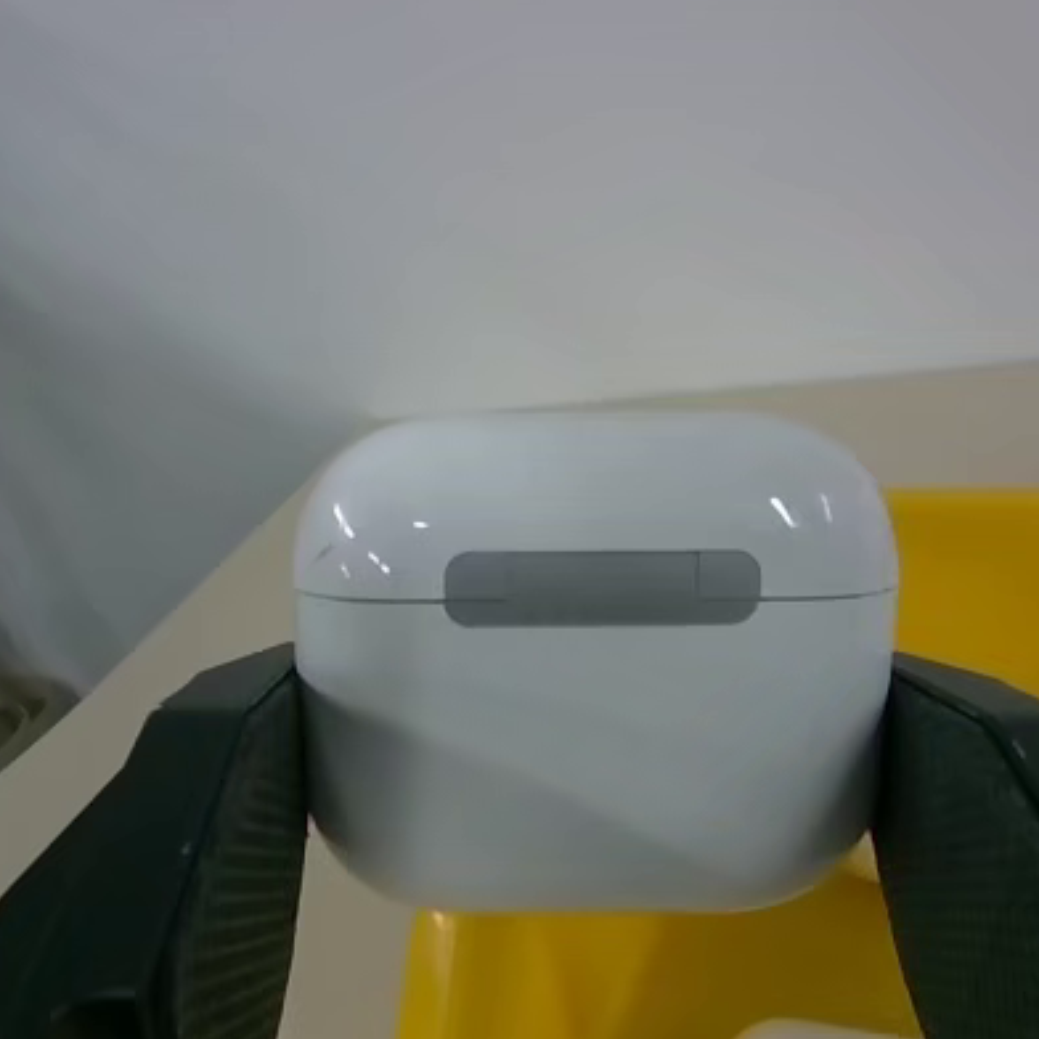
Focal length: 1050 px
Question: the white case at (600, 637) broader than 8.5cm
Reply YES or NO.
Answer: NO

